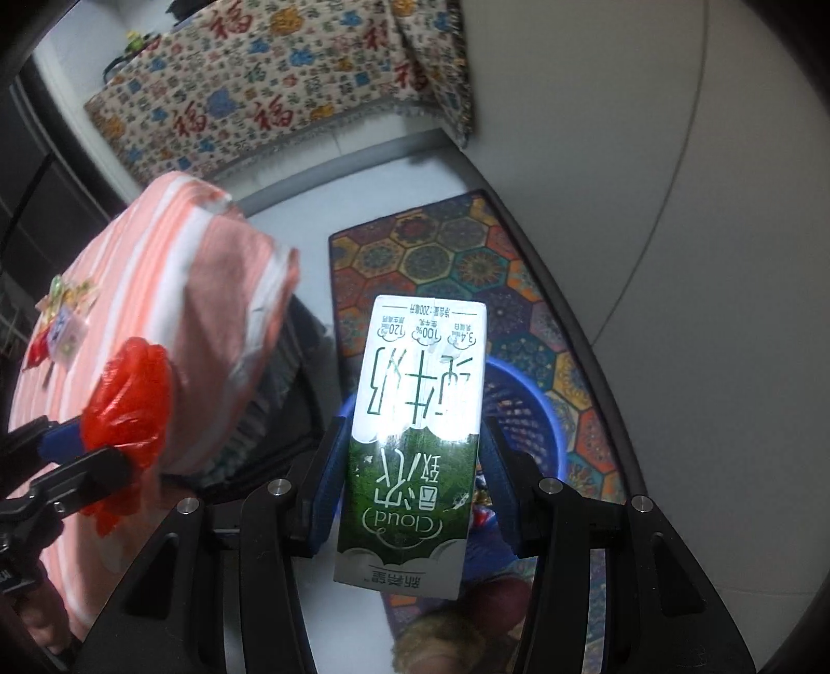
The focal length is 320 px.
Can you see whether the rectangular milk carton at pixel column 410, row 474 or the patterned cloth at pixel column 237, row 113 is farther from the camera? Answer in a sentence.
For the rectangular milk carton at pixel column 410, row 474 versus the patterned cloth at pixel column 237, row 113, the deeper object is the patterned cloth.
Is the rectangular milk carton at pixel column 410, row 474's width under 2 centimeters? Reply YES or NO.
NO.
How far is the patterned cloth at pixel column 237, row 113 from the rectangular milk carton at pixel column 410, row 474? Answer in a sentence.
A straight line from the patterned cloth at pixel column 237, row 113 to the rectangular milk carton at pixel column 410, row 474 would be 0.999 meters long.
